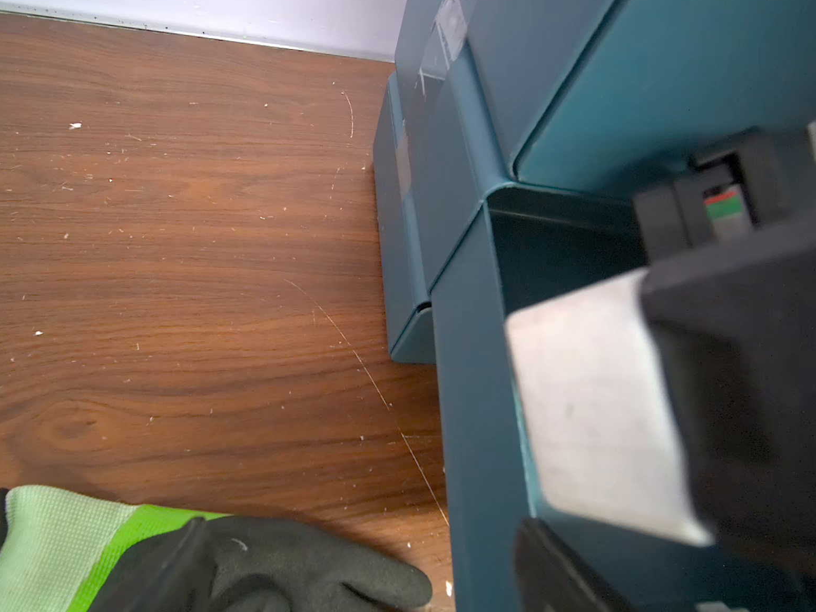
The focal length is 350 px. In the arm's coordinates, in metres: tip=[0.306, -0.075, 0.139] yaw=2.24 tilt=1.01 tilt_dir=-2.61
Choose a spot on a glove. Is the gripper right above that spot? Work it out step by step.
Glove: pixel (74, 553)
Spot straight below the gripper: (316, 534)
Offset right in the picture ≈ -0.114 m
Offset up in the picture ≈ -0.008 m
Picture right, in the arm's axes = (cos(yaw), sin(yaw)) = (cos(2.24), sin(2.24)) = (-0.620, 0.784)
Picture up, in the arm's axes = (-sin(yaw), cos(yaw)) = (-0.784, -0.620)
Move = offset right × picture right + offset up × picture up = -0.114 × (-0.620, 0.784) + (-0.008) × (-0.784, -0.620) = (0.077, -0.084) m
Goal = tip + move = (0.306, -0.075) + (0.077, -0.084) = (0.383, -0.159) m
Length of the move = √(0.077² + (-0.084)²) = 0.114 m
Lined up (within 0.02 m)? 0.114 ≥ 0.02, so no
